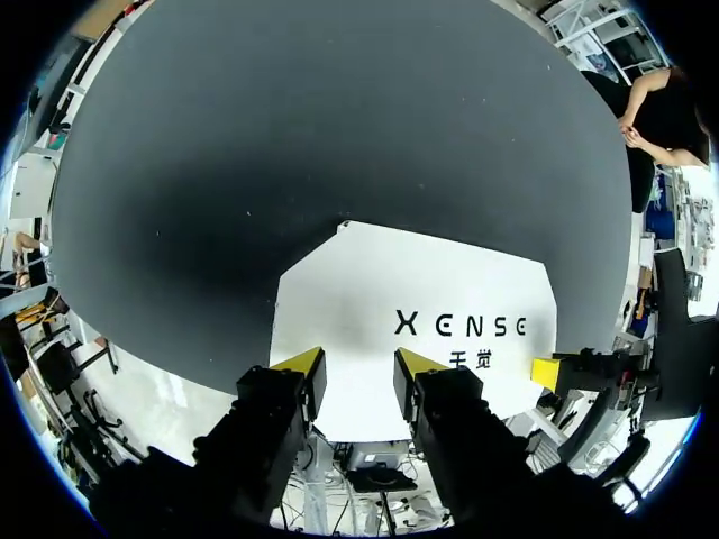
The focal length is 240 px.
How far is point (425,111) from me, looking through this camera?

0.187 meters

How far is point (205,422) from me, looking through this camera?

0.960 meters

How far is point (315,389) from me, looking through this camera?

0.086 meters

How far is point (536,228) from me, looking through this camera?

0.219 meters

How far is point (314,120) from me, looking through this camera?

0.176 meters

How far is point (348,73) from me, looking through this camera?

0.172 meters

